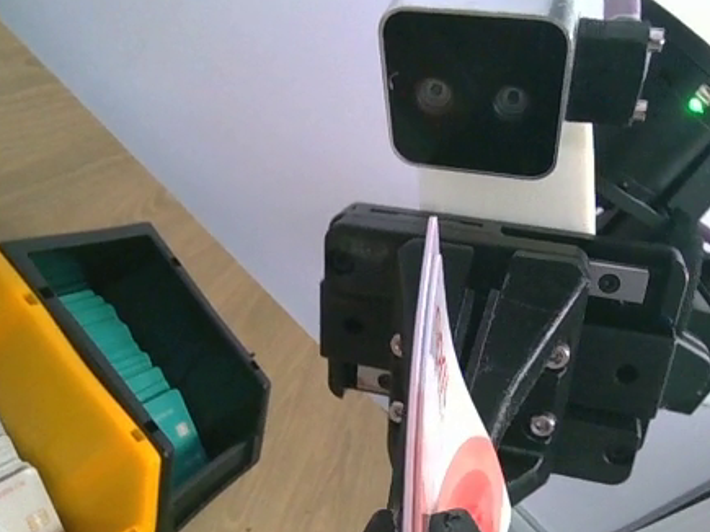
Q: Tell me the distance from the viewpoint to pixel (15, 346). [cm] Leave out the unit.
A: 34.3
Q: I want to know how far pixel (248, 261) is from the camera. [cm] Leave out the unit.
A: 72.0
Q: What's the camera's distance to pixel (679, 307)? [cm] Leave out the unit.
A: 16.6
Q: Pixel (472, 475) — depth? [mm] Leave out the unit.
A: 107
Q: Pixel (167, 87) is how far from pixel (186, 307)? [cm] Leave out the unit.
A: 30.8
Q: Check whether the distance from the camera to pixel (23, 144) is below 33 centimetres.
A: No.
